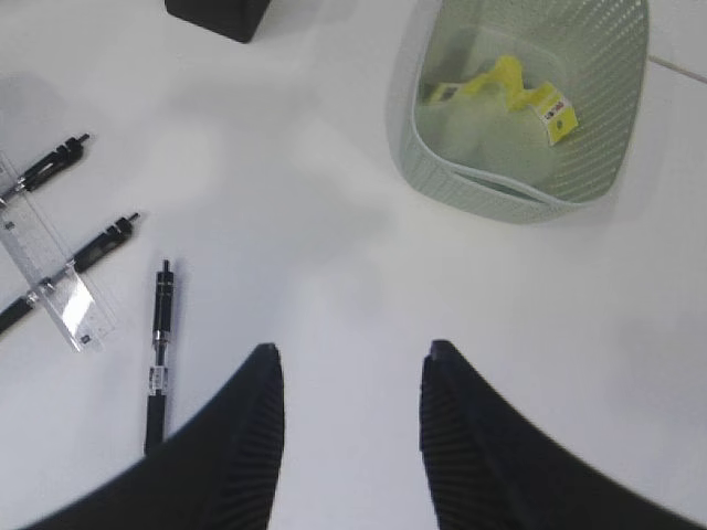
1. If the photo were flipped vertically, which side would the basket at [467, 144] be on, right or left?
right
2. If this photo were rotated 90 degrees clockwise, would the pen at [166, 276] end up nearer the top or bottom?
top
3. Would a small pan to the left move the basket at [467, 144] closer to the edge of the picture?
yes
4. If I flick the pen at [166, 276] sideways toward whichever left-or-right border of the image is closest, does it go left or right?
left
